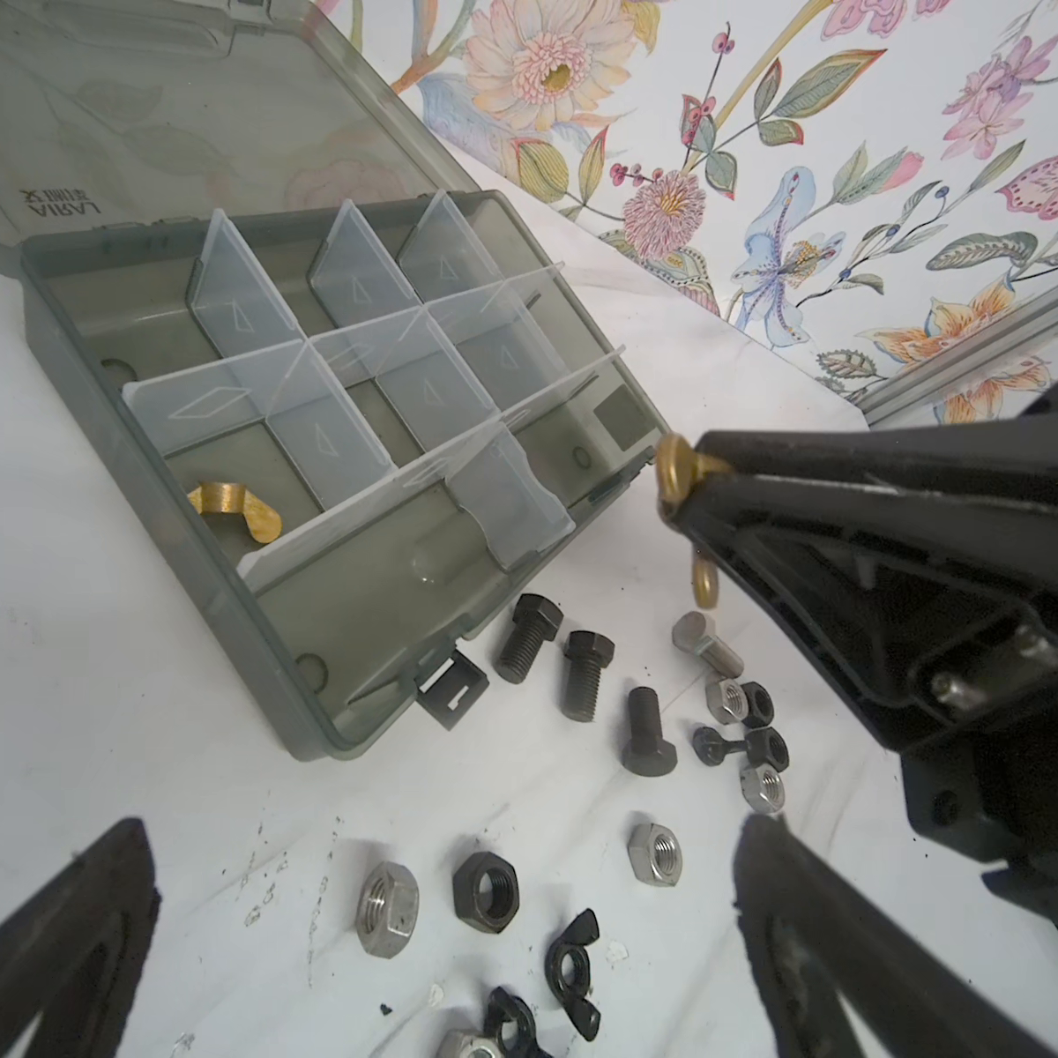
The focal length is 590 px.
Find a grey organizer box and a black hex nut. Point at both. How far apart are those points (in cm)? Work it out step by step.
Grey organizer box: at (335, 339), depth ≈ 25.2 cm
Black hex nut: at (488, 912), depth ≈ 22.8 cm
Gap in the image plane ≈ 22.2 cm
Depth gap = 25.2 - 22.8 = 2.4 cm
Total distance = √(gap in the image plane² + depth gap²) = √(22.2² + 2.4²) = 22.3 cm
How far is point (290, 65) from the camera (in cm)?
40.5
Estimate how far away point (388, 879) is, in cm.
20.9
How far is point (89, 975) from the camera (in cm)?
8.1
